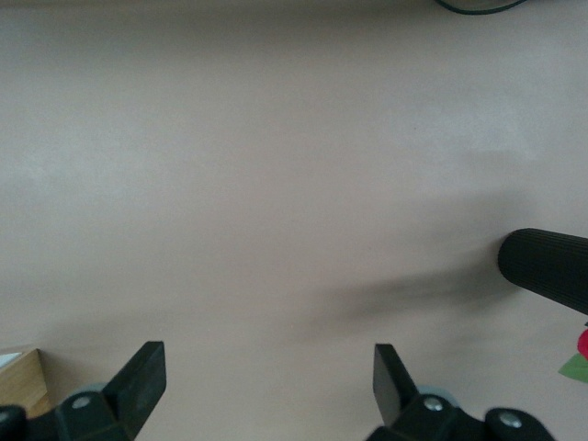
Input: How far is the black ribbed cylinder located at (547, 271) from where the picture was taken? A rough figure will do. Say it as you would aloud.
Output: four hundred seventy millimetres
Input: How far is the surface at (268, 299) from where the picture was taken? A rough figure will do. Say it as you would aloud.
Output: five hundred seventy-four millimetres
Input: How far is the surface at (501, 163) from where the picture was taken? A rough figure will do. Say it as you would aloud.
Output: five hundred sixty-eight millimetres
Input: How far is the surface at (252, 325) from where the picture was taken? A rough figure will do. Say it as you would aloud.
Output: five hundred seventy-seven millimetres
